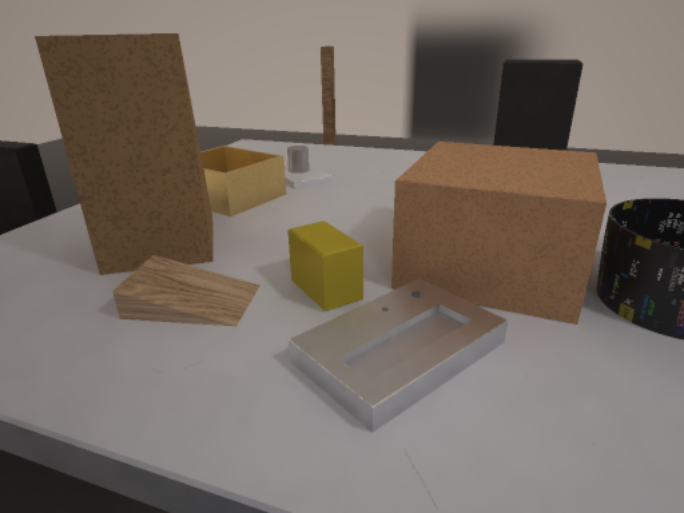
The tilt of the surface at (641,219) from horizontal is 88°.
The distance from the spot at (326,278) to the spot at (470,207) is 11 centimeters.
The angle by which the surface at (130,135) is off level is 90°.
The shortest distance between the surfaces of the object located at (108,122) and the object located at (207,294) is 2 centimeters.
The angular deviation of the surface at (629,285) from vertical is 4°.
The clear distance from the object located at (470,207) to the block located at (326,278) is 3 centimeters.
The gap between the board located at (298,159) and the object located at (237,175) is 2 centimeters.
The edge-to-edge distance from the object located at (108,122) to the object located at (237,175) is 1 centimeter.
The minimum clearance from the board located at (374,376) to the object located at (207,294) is 6 centimeters.
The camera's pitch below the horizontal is 26°.
